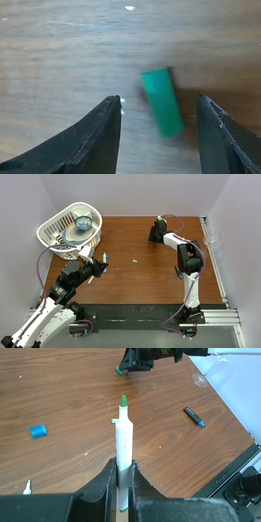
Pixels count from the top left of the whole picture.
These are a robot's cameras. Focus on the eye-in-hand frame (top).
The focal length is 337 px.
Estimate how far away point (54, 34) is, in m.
0.171
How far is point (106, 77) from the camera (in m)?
0.165
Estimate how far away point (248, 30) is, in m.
0.142
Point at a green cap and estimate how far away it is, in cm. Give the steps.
Location: (162, 102)
Edge pixels: (154, 69), (173, 135)
Size in the image = √((173 - 154)² + (135 - 69)²) = 69 px
Physical size ≈ 3.2 cm
Distance = focal length · physical size / size in the image = 337 · 3.2 / 69 = 15.6 cm
